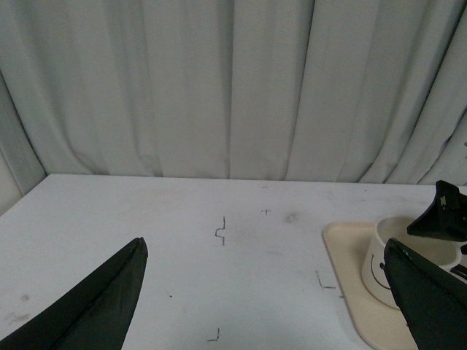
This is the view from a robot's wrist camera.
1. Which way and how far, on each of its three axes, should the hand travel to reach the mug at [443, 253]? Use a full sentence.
In gripper coordinates, the offset from the fingertips to the mug at [443, 253] is 23.9 cm right, 17.7 cm down and 17.3 cm forward.
